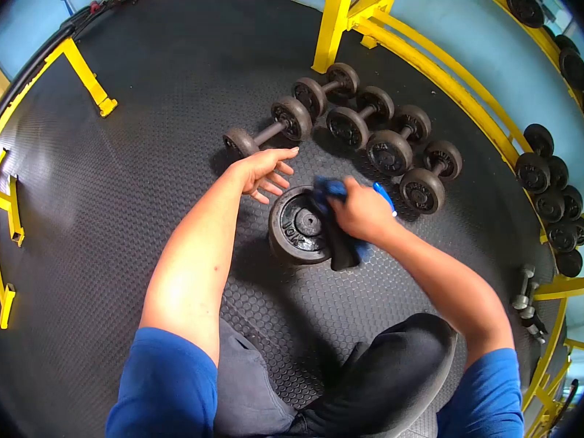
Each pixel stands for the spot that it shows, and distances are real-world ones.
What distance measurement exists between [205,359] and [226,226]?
153mm

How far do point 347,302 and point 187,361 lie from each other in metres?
0.506

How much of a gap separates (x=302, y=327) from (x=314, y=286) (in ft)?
0.376

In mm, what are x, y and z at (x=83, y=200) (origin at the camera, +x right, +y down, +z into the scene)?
(-769, -63, 561)

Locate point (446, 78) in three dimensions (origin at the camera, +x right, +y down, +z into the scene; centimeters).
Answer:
(55.5, -49.3, 54.2)

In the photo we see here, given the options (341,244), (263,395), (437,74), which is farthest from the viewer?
(437,74)

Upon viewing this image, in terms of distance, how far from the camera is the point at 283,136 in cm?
67.2

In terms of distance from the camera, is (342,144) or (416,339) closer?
(416,339)

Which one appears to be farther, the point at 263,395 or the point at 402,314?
the point at 402,314

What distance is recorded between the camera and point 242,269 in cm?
56.9

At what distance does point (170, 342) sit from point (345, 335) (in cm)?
52.3

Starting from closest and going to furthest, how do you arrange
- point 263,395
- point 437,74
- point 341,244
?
point 263,395, point 341,244, point 437,74

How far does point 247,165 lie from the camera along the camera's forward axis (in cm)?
34.0

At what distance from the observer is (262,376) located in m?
0.242

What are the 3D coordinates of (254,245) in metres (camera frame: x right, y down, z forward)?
(-0.099, 0.070, 0.591)

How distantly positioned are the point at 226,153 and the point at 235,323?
0.494m

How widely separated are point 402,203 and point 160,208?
0.746m

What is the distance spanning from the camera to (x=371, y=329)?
1.839 feet

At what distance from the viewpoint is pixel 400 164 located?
0.591 meters

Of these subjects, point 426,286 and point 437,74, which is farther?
point 437,74

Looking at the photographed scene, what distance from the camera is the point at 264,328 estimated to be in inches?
21.11

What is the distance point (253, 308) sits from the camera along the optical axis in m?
0.546

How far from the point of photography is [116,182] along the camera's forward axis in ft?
1.939
